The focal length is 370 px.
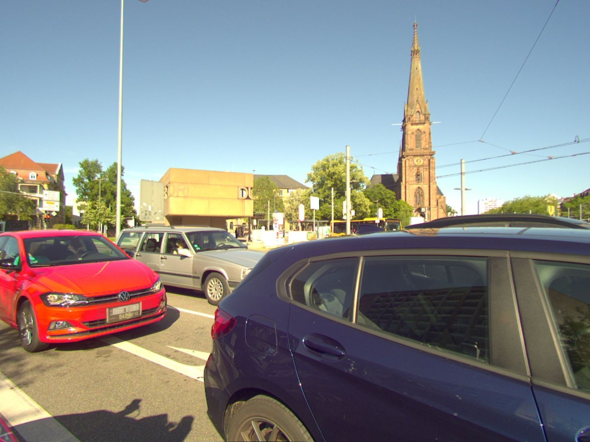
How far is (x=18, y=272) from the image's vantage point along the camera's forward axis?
444 centimetres

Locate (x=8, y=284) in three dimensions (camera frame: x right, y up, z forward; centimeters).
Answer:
(-360, -78, 436)

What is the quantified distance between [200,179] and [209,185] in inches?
45.8

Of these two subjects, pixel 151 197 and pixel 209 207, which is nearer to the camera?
pixel 151 197

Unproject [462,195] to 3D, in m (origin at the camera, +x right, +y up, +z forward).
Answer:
(13.57, 2.04, 31.02)

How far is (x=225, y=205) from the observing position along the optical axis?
39.2 meters

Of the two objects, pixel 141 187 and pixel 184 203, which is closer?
pixel 141 187

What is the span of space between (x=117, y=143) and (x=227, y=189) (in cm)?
2365

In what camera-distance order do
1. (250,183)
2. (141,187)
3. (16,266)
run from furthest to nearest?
(250,183) > (141,187) > (16,266)

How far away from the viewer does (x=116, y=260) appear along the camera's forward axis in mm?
5195

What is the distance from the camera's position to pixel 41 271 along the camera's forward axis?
4.30 m

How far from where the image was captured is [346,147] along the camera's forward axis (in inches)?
1026

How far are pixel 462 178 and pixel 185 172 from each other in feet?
84.5

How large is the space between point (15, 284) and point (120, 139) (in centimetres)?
1286

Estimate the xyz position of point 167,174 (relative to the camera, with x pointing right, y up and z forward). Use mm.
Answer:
(-13583, 4852, 38214)

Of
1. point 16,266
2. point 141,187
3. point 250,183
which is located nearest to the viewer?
point 16,266

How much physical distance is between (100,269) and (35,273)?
2.36 feet

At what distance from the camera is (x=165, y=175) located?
3982cm

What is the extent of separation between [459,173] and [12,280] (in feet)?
105

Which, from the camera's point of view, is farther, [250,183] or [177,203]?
[250,183]

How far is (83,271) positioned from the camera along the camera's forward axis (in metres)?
4.50

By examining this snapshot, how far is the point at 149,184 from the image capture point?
14.5 meters

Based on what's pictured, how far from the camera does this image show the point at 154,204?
48.0 ft
